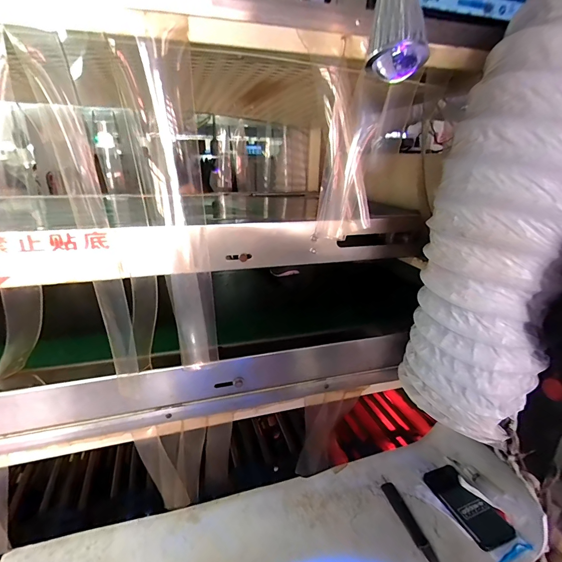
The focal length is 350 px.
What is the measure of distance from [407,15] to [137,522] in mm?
856

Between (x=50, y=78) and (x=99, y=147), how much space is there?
94 millimetres

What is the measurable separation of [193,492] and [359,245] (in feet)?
2.015

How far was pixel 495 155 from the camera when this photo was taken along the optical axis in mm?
449

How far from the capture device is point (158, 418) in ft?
2.003

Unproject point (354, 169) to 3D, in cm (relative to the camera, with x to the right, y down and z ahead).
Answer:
(12.7, -19.1, 60.8)

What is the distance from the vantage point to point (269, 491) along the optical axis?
721 millimetres

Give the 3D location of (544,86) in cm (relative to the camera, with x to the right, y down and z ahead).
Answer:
(29.8, -21.9, 40.1)

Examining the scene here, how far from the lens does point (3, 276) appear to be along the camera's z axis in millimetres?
561

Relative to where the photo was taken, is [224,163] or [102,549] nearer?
[102,549]

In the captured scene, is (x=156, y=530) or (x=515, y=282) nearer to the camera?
(x=515, y=282)

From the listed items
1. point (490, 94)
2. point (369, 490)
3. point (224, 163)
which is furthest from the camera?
point (224, 163)

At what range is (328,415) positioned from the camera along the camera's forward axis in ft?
2.491

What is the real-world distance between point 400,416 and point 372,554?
18.58 inches

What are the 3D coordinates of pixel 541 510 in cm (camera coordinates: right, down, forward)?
(46.3, 40.8, 59.8)

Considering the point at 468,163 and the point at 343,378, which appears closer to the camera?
the point at 468,163

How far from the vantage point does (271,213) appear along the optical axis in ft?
4.366

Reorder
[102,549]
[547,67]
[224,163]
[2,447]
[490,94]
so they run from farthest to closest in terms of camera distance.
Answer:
[224,163] > [102,549] > [2,447] > [490,94] > [547,67]

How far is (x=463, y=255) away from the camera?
1.615 ft

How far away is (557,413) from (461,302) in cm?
39.3

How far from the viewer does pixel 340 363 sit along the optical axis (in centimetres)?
76.2

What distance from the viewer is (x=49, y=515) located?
707 millimetres

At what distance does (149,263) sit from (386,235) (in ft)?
1.590
